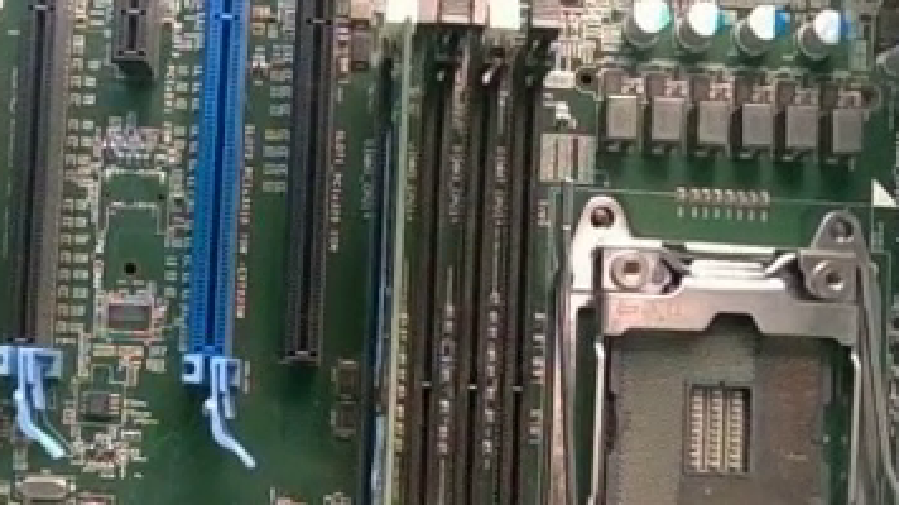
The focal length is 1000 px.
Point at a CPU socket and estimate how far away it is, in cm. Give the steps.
Pixel: (715, 374)
Endpoints: (551, 425), (882, 433)
Size in pixels = √((882 − 551)² + (433 − 425)²) = 331 px
True size ≈ 7.7 cm
Depth = focal length × true size ÷ size in pixels = 1000 × 7.7 ÷ 331 = 23.3 cm
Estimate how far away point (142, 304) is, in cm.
22.6
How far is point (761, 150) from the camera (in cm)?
22.7
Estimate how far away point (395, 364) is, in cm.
21.0
